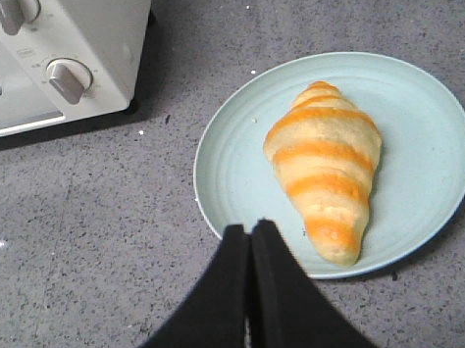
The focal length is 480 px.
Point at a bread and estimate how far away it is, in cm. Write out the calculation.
Position in the image: (323, 148)
Opposite edges: (289, 197), (380, 148)
Size in the image = √((380 - 289)² + (197 - 148)²) = 103 px
True size ≈ 7.2 cm
Distance from the camera = focal length × true size / size in the image = 480 × 7.2 / 103 = 33.6 cm
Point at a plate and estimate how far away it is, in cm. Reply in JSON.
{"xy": [427, 153], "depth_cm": 34.6}
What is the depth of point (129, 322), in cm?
33.0
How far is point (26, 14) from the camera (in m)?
0.350
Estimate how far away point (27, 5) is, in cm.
34.5
